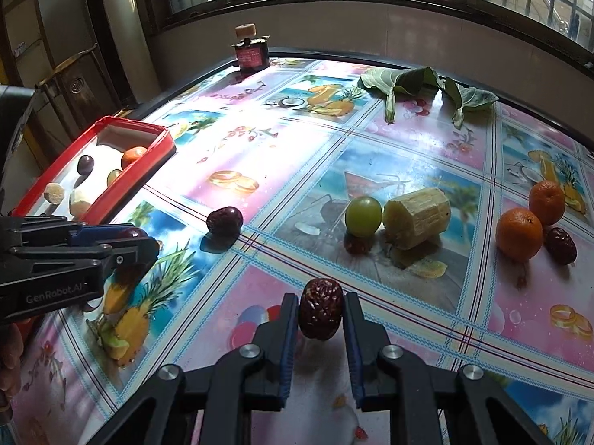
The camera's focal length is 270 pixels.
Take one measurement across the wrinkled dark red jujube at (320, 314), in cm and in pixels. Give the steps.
Real size ≈ 2.9 cm
Endpoints: (318, 340), (323, 278)
Size in the image = sqrt((323 - 318)^2 + (340 - 278)^2) = 62 px
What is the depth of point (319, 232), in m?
0.17
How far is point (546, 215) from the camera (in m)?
0.15
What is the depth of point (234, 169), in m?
0.22
